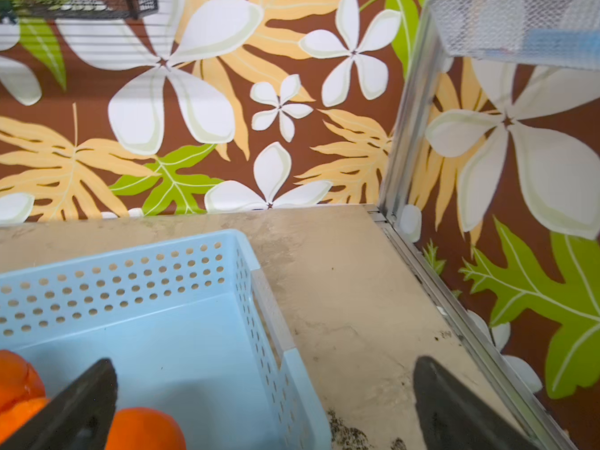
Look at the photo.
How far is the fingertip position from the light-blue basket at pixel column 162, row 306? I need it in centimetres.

27.2 cm

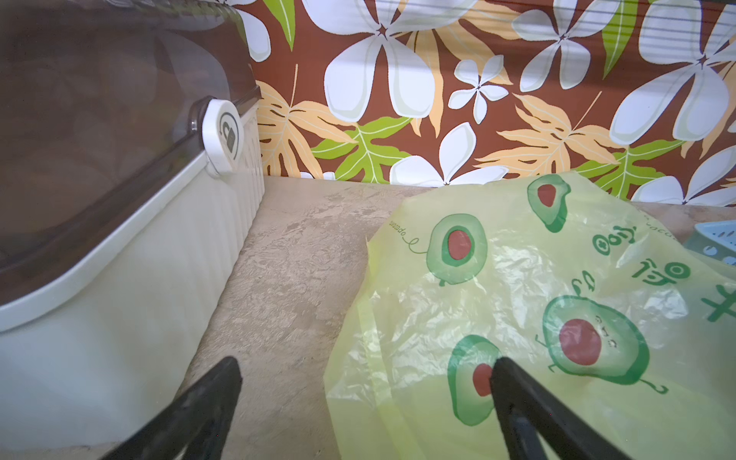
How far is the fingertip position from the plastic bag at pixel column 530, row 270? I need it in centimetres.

14.7 cm

